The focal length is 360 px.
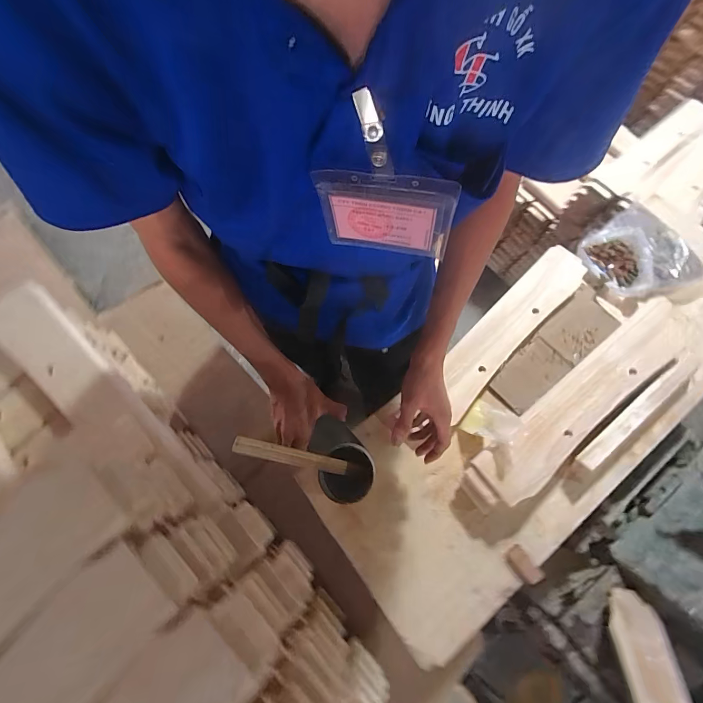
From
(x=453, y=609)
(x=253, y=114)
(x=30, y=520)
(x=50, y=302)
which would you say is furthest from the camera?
(x=50, y=302)

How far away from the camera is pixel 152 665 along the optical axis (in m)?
0.282

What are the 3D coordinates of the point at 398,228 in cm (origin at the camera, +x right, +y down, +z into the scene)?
(3.6, -9.5, 27.8)

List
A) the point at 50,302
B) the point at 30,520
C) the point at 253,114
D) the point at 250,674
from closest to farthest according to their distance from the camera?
the point at 253,114 < the point at 250,674 < the point at 30,520 < the point at 50,302

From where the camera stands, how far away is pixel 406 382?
1.503 feet

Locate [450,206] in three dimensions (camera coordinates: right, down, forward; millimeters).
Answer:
(65, -96, 236)

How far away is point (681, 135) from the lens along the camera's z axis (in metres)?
0.991

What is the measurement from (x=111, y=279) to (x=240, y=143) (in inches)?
65.29

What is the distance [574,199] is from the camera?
986mm

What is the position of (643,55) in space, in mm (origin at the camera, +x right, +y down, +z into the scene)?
(182, -185, 223)

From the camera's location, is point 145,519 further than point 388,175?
Yes

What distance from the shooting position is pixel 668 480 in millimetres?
684

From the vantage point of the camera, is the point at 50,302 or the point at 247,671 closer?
the point at 247,671

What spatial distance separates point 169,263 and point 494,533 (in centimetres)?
59.5

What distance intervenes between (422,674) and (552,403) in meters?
0.485

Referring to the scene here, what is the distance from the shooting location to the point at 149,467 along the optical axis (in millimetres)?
425

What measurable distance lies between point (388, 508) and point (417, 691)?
0.970ft

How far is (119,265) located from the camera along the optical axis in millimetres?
1591

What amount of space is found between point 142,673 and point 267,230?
1.250 feet

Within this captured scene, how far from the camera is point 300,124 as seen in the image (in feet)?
0.703

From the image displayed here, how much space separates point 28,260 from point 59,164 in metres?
1.808

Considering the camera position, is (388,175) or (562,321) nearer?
(388,175)

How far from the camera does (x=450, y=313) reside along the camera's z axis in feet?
1.453
